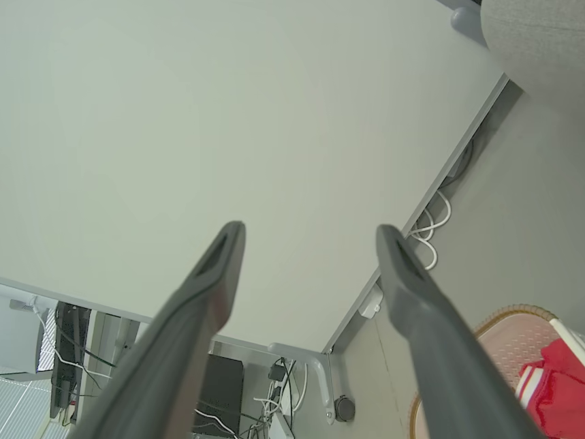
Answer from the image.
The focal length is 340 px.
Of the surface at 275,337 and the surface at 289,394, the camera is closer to the surface at 275,337.
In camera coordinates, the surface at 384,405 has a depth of 79.5 centimeters.
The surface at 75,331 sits 103.2 centimeters from the camera.
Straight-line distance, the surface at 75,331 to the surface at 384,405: 92.0 centimeters.
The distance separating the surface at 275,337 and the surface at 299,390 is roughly 44.3 centimeters.
